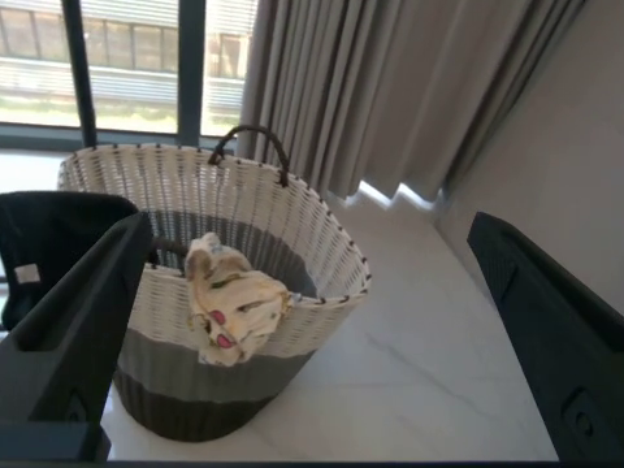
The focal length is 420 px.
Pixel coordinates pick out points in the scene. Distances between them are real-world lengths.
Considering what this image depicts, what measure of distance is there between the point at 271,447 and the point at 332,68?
0.99m

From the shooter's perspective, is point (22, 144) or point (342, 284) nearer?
point (342, 284)

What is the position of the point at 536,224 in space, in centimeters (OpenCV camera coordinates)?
(61.5, -2.7, 120.5)

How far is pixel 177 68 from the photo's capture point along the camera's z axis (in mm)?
1275

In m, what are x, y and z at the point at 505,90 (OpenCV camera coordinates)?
(0.584, -0.437, 1.320)

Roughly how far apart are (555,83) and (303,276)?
36.33 inches

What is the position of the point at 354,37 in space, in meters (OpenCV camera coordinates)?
(0.116, -0.549, 1.177)

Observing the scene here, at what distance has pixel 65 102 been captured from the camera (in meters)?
1.24

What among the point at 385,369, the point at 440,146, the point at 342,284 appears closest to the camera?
the point at 342,284

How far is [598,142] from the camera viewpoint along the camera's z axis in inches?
42.25

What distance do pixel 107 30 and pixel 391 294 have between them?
1.11 m

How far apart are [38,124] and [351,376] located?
119.9 centimetres

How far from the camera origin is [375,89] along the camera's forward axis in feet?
4.09

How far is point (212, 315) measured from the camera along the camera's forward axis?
1.685 ft

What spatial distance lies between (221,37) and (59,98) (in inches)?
21.10

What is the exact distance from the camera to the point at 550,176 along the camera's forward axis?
1.18 metres

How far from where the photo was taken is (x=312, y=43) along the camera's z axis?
114.9cm

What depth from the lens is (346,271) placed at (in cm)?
68.8

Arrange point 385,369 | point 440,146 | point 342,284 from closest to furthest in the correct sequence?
point 342,284, point 385,369, point 440,146

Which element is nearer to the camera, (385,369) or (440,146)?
(385,369)

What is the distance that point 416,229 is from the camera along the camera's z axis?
4.893 feet

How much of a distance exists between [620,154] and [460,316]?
0.55 meters

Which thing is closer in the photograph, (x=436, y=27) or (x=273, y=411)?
(x=273, y=411)
